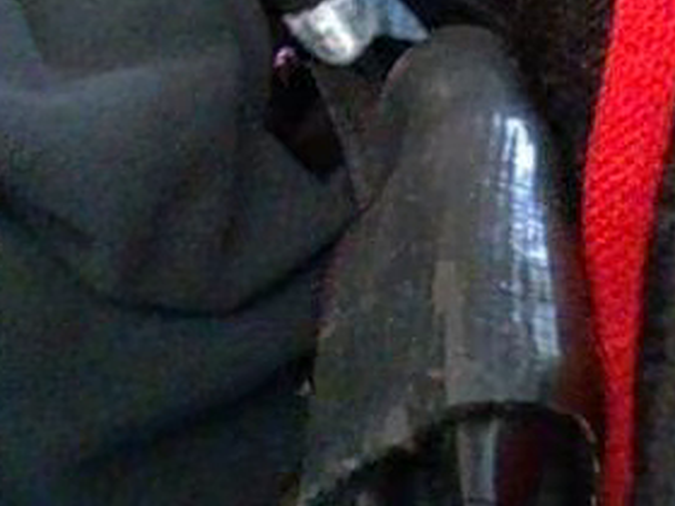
Check if pixel <85, 191> is closer to camera than pixel <656, 174>. Reply YES or NO. NO.
Give the 3D distance separating pixel <582, 244> and pixel <131, 189>. 59 mm.
Compare the depth of pixel <582, 244> and pixel <131, 189>; which is closer to the camera? Pixel <582, 244>.
i need the depth for pixel <145, 307> 119 mm.
Tell me the distance from the camera to pixel <654, 56>. 61 mm.
